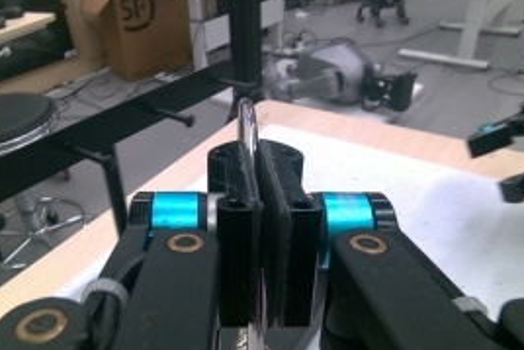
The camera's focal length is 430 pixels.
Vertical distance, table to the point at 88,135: 18 cm
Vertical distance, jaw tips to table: 23 cm
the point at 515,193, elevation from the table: 8 cm
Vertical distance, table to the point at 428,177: 0 cm
